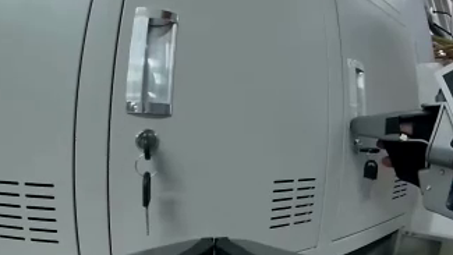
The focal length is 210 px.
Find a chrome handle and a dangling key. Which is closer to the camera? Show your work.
Chrome handle: pixel (152, 63), depth ≈ 19.0 cm
Dangling key: pixel (147, 187), depth ≈ 15.7 cm
Depths: 15.7 < 19.0
Answer: dangling key
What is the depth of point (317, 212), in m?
0.256
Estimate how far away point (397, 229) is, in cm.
34.2
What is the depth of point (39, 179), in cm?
15.8
